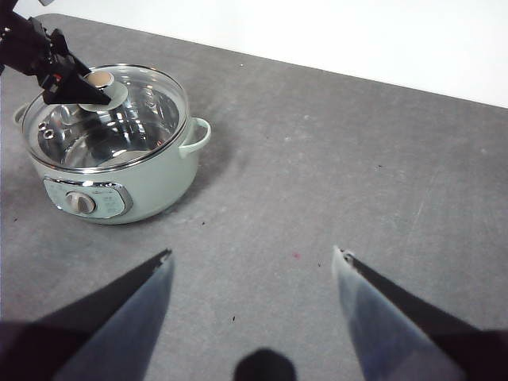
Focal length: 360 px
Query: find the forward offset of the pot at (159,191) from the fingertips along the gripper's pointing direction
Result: 373 mm.
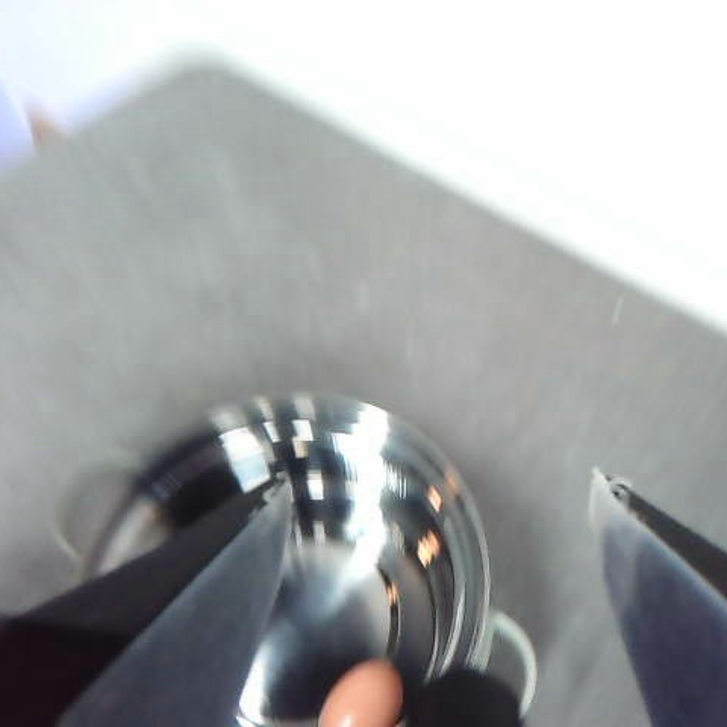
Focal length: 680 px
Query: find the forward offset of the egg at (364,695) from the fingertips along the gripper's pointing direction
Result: 179 mm.
